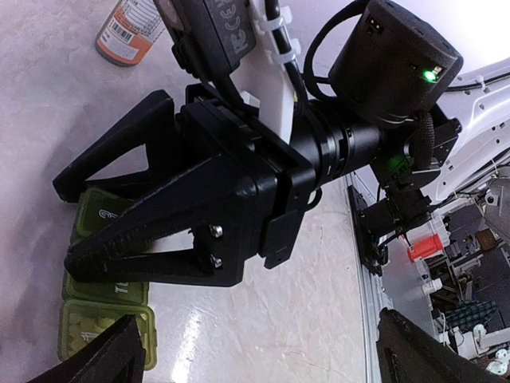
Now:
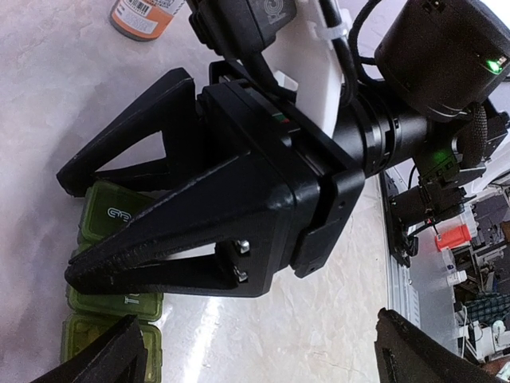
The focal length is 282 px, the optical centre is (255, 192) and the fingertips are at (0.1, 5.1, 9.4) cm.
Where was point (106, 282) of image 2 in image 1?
[101, 269]
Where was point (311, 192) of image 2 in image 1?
[270, 183]
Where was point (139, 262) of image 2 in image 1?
[130, 247]
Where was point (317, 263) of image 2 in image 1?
[283, 254]
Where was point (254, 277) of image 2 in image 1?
[228, 263]
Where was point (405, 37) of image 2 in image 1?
[352, 58]
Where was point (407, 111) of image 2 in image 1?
[359, 122]
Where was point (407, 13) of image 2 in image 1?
[354, 38]
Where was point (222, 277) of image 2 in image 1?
[201, 267]
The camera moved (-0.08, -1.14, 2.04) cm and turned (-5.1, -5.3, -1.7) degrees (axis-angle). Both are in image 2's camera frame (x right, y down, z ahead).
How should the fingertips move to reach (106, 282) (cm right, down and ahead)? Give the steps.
In image 1: (101, 269)
Lens distortion: noticeable, but triangulation still works here
Corrected for the turn = (101, 269) rotated by (5.1, 5.3, 1.7) degrees = (134, 236)
Disparity in y = 236 - 282 = -46 px
Pixels from centre = 236 - 192 = 44 px
Depth = (focal length · move down - pixels from centre · move ahead) / disparity = (282 · (-1.14) - 44 · 2.04) / (-46) = (-321.48 - 89.76) / (-46) = -411.24 / (-46) = 8.9 cm
Right of the camera ≈ -5.4 cm
Down from the camera ≈ 3.3 cm
Offset = (right, down, depth) - fingertips = (-5.4, 3.3, 8.9) - (0.1, 5.1, 9.4) = (-5.5, -1.8, -0.5) cm
Would the fingertips close on that exact spot? no
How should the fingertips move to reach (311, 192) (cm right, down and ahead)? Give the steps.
In image 1: (270, 183)
Lens distortion: small
Corrected for the turn = (270, 183) rotated by (5.1, 5.3, 1.7) degrees = (297, 158)
Disparity in y = 158 - 192 = -34 px
Pixels from centre = 158 - 192 = -34 px
Depth = (focal length · move down - pixels from centre · move ahead) / disparity = (282 · (-1.14) - (-34) · 2.04) / (-34) = (-321.48 - (-69.36)) / (-34) = -252.12 / (-34) = 7.4 cm
Right of the camera = (x - centre x) · depth / focal length = (311 - 255) · 7.4 / 282 = 1.5 cm
Down from the camera = (y - centre y) · depth / focal length = (192 - 192) · 7.4 / 282 = 0.0 cm
Offset = (right, down, depth) - fingertips = (1.5, 0.0, 7.4) - (0.1, 5.1, 9.4) = (1.4, -5.1, -2.0) cm
Would the fingertips close on that exact spot? no
